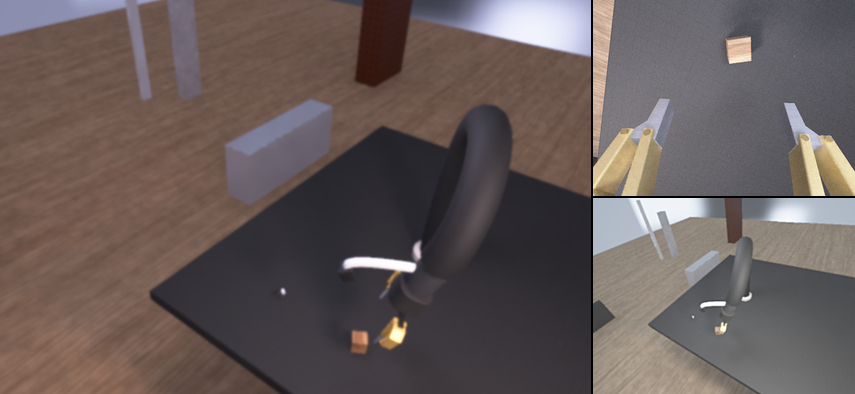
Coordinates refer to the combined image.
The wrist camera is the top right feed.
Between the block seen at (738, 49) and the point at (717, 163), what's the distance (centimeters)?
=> Roughly 25.2 centimeters in a straight line.
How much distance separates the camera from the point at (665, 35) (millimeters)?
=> 194 millimeters from the camera.
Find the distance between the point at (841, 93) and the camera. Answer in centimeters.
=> Estimated at 25.1 centimeters.
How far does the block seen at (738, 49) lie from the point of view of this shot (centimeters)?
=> About 18.0 centimeters.
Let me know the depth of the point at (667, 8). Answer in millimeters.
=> 180 millimeters, roughly.
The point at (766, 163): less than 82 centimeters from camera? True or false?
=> True
